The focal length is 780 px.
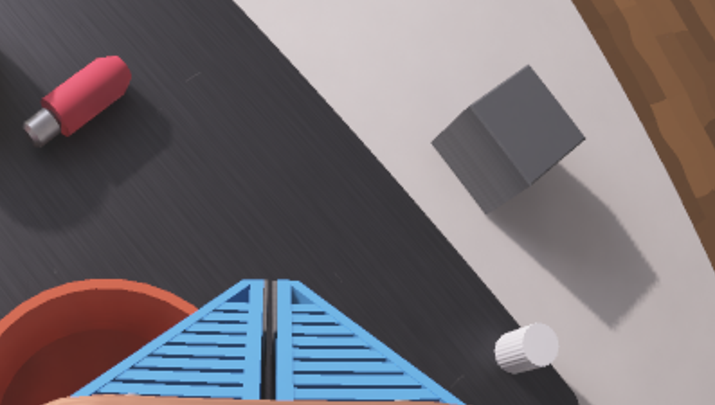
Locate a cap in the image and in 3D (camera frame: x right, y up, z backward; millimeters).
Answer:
(526, 348), at (73, -62, -328)

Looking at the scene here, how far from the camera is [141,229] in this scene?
314 millimetres

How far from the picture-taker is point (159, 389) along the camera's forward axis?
109 millimetres

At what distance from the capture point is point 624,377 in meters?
0.373

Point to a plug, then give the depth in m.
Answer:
[78,99], 0.303 m

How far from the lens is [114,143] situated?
322 millimetres

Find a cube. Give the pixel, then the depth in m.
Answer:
(508, 139), 0.339 m

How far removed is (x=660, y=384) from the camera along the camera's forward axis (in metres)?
0.379
